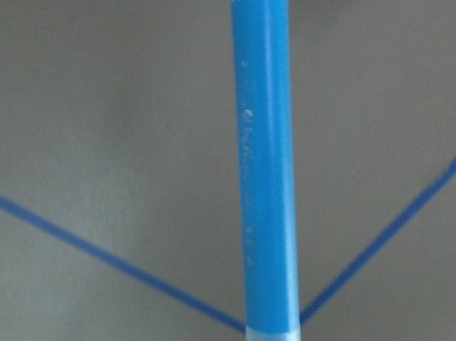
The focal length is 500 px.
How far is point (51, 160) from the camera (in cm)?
37.3
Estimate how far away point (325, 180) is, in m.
0.389
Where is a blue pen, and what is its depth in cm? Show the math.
Position in the image: (259, 3)
Edge pixels: (242, 201), (293, 199)
Span in pixels = √((293 - 242)² + (201 - 199)²) = 51 px
Real span ≈ 1.3 cm
Distance = focal length × real span / span in pixels = 500 × 1.3 / 51 = 12.7 cm
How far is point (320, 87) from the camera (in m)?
0.360
